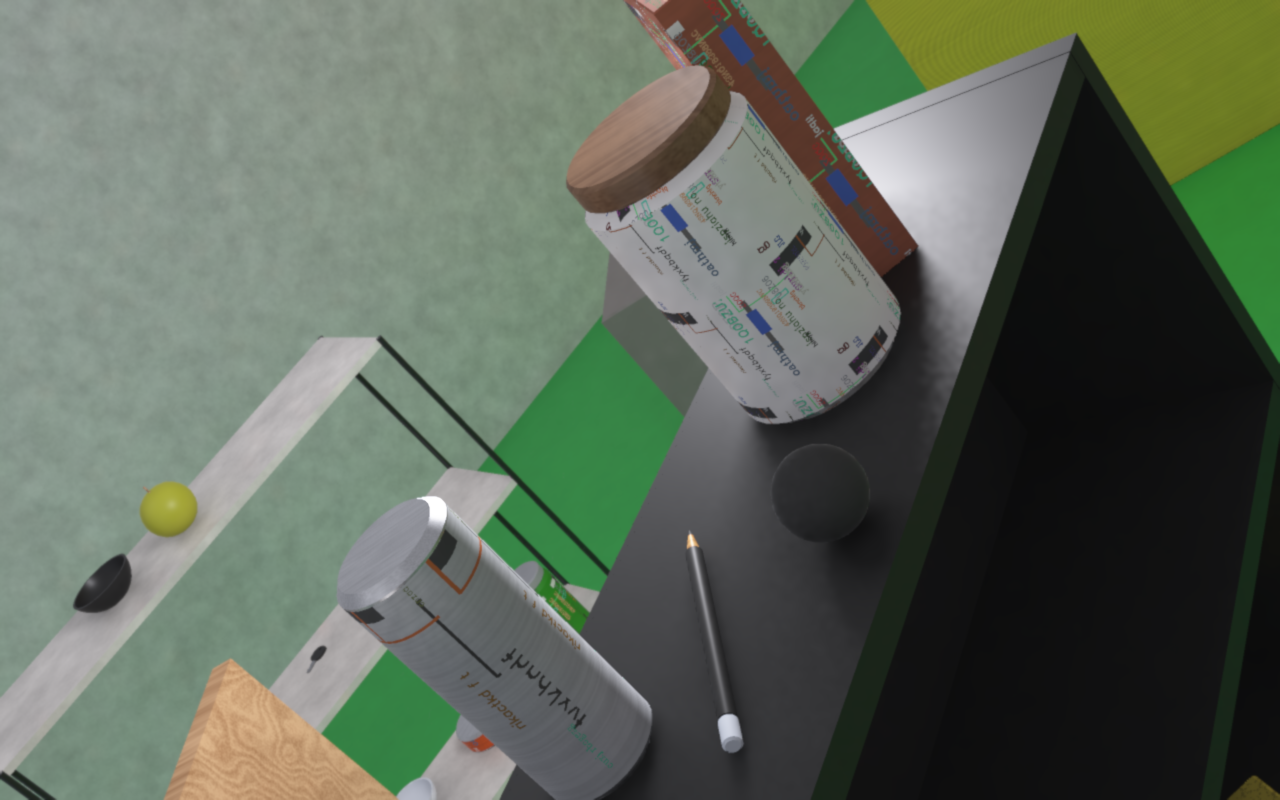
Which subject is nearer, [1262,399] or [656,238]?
[656,238]

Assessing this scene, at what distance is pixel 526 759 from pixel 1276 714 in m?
0.667

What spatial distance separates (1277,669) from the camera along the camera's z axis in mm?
1077

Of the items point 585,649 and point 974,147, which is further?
point 974,147

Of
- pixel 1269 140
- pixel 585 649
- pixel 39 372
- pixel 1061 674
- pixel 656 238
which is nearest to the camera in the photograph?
pixel 585 649

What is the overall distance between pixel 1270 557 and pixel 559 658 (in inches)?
24.62

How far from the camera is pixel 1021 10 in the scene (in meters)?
2.911

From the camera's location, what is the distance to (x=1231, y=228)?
2.887 meters

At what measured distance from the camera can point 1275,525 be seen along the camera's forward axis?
3.264 ft

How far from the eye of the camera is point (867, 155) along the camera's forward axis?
86.2cm

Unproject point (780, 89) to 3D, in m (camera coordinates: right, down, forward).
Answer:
(0.064, -0.142, 0.707)

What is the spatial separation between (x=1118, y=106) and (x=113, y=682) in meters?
3.349

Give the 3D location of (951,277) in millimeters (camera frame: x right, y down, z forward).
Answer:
(144, -57, 715)

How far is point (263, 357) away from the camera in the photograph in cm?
387.7

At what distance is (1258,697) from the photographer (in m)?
1.070

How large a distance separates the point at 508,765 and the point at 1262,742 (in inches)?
49.52

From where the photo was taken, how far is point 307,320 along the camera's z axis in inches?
155.11
